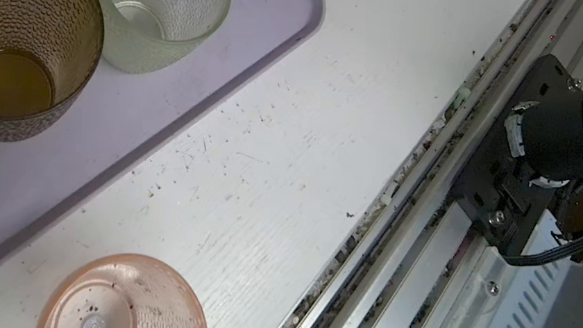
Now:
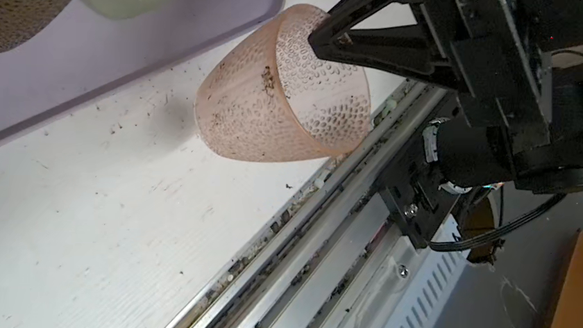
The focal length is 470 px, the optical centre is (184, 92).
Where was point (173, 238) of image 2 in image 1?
[228, 295]
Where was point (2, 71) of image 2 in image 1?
[31, 156]
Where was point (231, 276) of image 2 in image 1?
[297, 319]
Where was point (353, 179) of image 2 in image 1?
[426, 188]
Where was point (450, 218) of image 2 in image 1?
[546, 218]
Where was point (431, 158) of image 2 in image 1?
[517, 152]
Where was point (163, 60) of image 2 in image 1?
[196, 105]
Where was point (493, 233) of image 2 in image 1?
out of view
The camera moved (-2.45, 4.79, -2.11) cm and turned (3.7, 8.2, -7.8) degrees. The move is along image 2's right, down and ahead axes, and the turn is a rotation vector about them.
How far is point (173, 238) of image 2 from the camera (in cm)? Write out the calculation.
Match in image 1: (228, 295)
Lens distortion: small, but non-square pixels can throw off triangulation
Depth: about 30.6 cm
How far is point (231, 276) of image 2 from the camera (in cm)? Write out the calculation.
Match in image 1: (297, 319)
Lens distortion: small, but non-square pixels can throw off triangulation
Depth: about 32.3 cm
